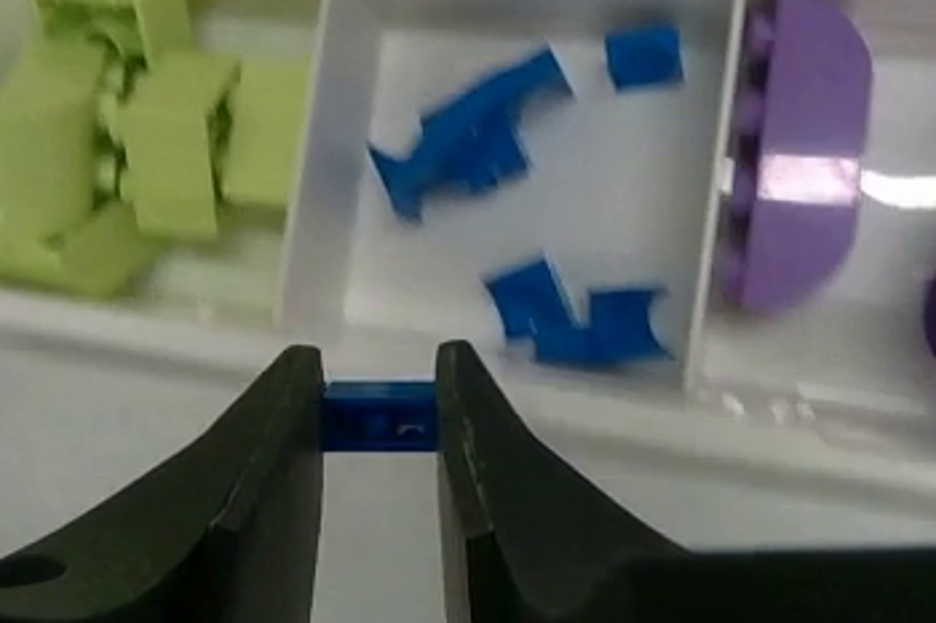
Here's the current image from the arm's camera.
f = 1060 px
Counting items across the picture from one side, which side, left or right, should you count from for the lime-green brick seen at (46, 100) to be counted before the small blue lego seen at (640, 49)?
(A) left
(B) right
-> A
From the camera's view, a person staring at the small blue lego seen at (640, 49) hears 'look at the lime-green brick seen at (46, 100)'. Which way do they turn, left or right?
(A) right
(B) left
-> B
